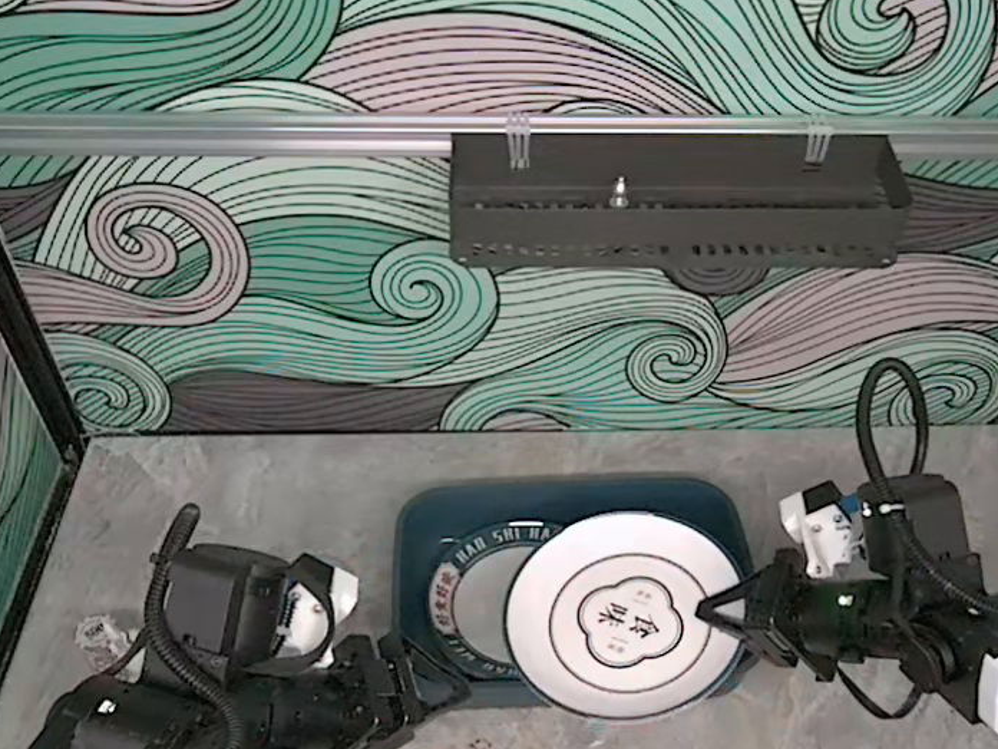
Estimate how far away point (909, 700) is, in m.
0.696
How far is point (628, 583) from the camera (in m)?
0.882
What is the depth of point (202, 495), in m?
1.208
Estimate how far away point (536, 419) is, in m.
1.284
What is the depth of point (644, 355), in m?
1.222
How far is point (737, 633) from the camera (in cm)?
79.9
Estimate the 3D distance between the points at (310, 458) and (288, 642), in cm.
57.1
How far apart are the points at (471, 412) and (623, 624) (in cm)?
49.0
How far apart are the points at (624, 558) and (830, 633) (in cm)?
20.3
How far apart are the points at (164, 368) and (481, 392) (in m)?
0.370
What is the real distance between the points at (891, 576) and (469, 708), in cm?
45.0
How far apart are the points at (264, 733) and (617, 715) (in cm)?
28.8
